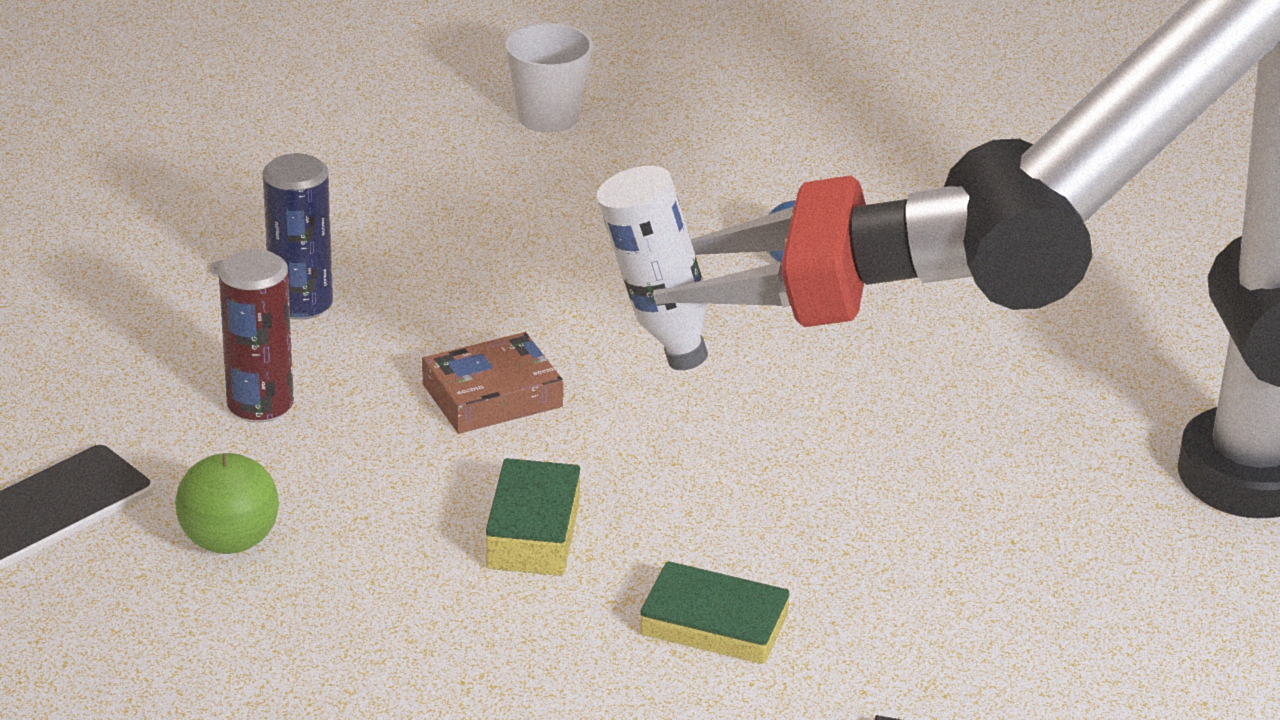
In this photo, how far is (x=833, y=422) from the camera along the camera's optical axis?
7.797 ft

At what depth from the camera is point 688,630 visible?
2.14 m

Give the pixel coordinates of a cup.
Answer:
[548,74]

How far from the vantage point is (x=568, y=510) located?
7.262ft

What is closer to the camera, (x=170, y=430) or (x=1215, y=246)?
(x=170, y=430)

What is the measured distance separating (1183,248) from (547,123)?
1.915ft

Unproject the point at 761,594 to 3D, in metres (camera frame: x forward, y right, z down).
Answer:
(2.162, 0.088, 0.170)

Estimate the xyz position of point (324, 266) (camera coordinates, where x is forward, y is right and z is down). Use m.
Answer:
(2.451, -0.259, -0.077)

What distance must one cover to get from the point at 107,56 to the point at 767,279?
98.0 cm

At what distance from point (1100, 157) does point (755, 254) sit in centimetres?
58.4

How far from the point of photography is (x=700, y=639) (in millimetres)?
2139

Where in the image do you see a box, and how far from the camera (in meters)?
(492,382), 2.360 meters

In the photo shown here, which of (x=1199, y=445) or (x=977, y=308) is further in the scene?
(x=977, y=308)

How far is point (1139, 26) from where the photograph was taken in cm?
292.6

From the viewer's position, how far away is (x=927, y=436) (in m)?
2.37

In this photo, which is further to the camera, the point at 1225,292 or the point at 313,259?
the point at 313,259

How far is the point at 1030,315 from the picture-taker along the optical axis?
250.9 cm

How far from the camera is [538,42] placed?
2743mm

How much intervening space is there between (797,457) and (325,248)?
43.0cm
